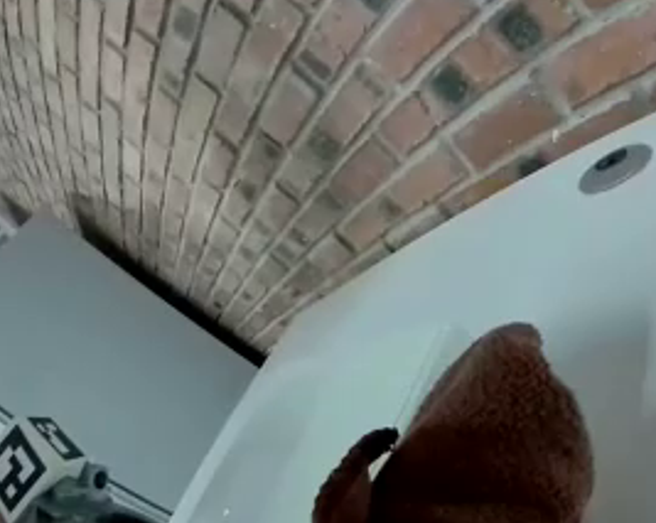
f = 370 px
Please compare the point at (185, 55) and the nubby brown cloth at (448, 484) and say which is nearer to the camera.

the nubby brown cloth at (448, 484)

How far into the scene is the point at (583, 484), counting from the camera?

6.7 centimeters

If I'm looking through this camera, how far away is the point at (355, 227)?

56.5 centimeters

